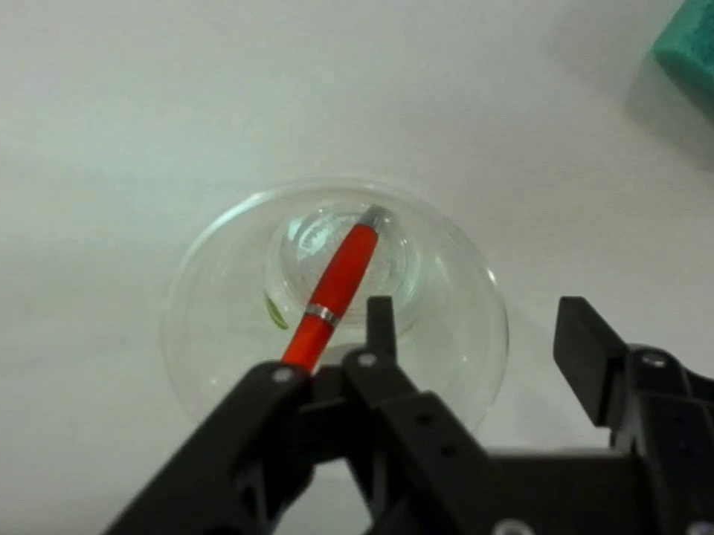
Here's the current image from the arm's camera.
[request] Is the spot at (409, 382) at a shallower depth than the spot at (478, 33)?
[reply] yep
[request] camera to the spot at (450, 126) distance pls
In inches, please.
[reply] 7.9in
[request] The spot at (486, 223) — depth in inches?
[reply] 8.4in
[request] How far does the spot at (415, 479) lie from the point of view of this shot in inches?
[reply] 3.3in
